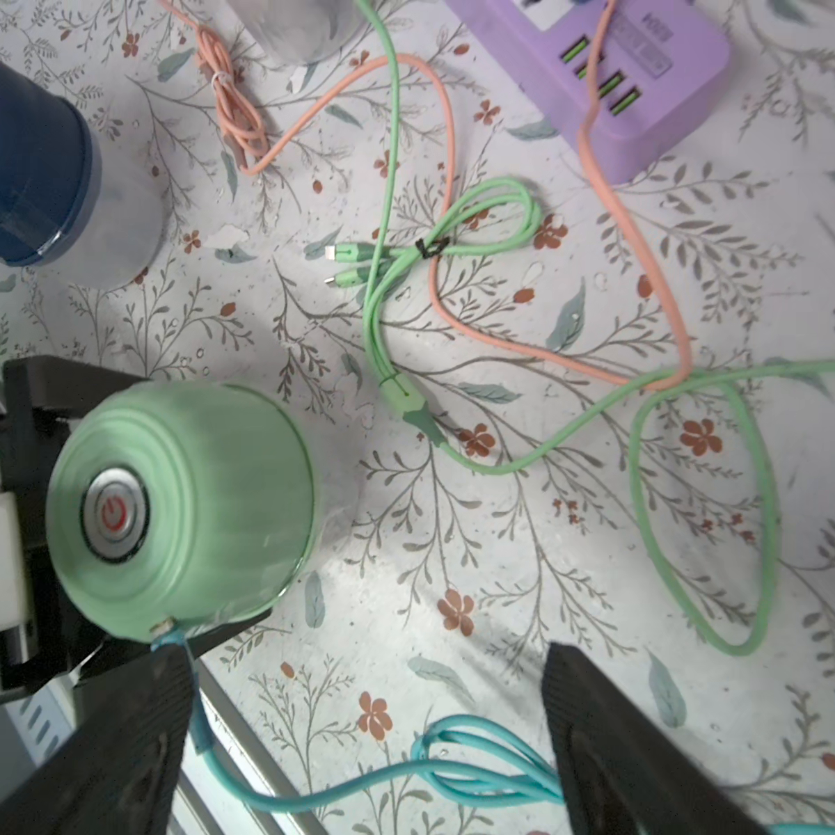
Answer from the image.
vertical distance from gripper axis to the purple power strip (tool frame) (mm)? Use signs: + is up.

+117

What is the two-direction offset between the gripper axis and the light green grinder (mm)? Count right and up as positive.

-52, +13

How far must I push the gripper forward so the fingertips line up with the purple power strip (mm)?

153

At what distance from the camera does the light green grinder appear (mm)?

131

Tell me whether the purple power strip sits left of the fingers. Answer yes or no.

no

